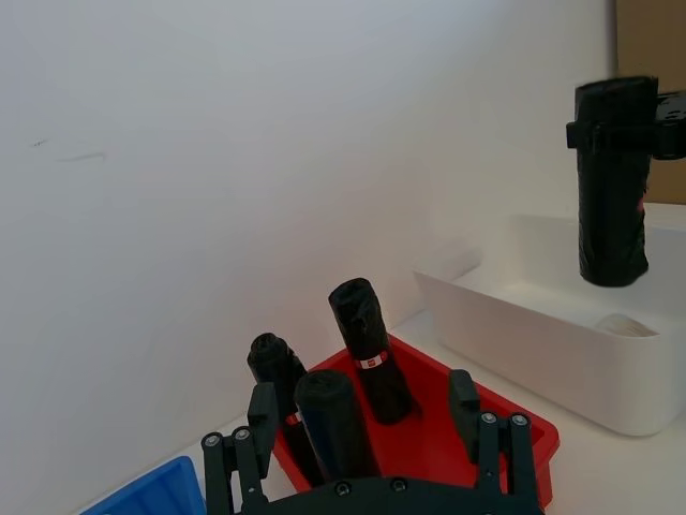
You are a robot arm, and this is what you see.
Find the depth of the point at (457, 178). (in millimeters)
633 mm

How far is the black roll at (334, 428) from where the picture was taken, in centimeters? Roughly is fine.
27 cm

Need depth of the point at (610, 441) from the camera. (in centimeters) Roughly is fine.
36 cm

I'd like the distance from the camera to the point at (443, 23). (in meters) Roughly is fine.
0.57 m

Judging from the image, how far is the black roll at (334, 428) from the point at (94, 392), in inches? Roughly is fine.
12 in

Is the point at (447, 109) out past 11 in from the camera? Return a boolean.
True

